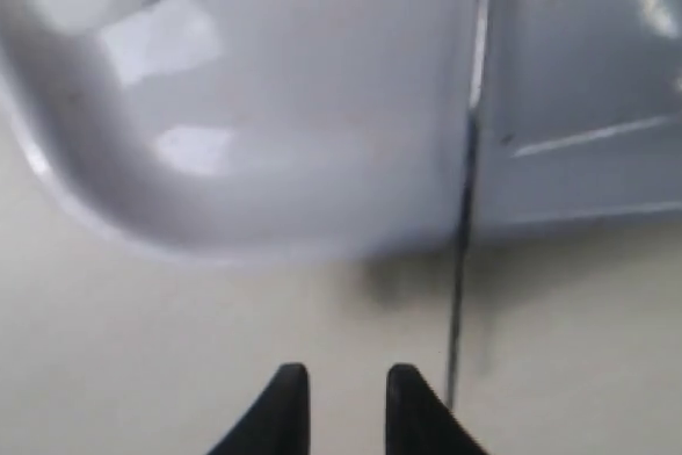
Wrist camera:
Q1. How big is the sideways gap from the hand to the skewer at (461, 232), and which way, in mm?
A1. 25 millimeters to the right

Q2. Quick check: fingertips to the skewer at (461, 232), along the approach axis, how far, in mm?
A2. 23 millimeters

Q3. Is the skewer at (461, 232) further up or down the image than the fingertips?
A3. up

